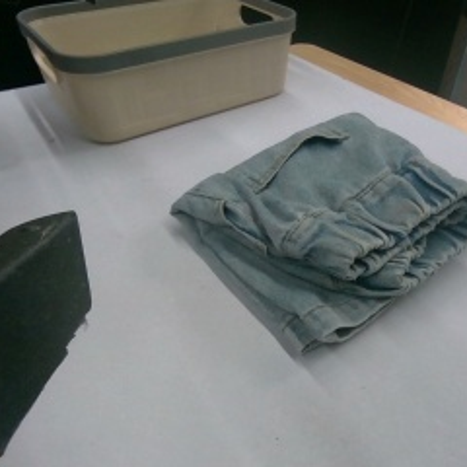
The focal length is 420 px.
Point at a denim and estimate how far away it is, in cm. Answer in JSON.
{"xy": [335, 218], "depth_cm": 26.6}
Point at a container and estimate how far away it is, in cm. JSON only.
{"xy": [150, 63], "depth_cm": 39.1}
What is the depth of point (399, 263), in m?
0.255
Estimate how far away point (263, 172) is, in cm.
32.4
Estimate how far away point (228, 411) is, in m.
0.222
